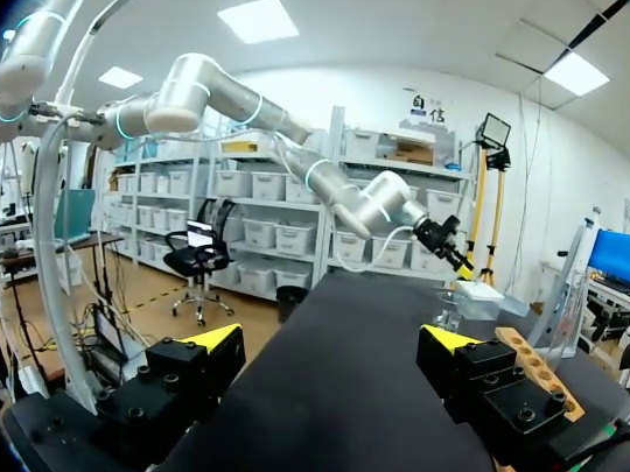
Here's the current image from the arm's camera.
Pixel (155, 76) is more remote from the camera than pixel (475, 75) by 63.7 cm.
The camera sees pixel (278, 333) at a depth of 40.8 cm.
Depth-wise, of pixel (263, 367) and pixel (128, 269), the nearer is pixel (263, 367).
